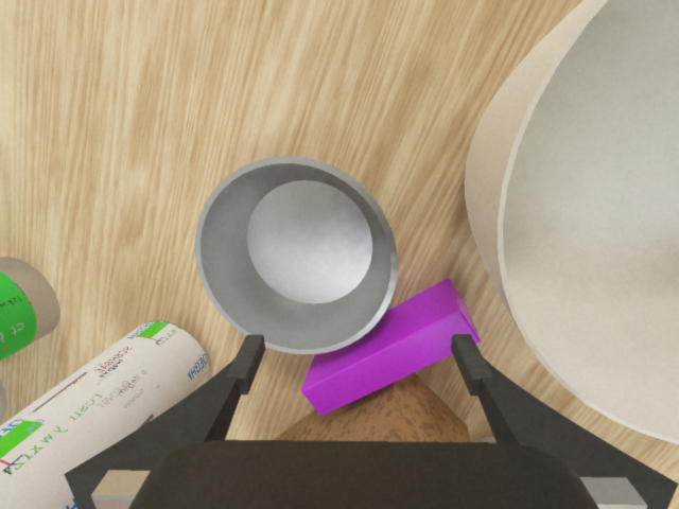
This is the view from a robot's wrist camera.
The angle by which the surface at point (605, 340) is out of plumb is 5°.
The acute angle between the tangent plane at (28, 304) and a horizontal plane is 89°.
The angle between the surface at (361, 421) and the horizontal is 90°.
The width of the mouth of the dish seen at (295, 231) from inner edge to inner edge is 83 mm.
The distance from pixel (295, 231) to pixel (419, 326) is 74 mm.
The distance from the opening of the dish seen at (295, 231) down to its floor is 28 mm.
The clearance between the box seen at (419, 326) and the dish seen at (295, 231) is 7 mm.
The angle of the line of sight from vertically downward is 21°.
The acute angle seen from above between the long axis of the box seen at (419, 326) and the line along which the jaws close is 34°.
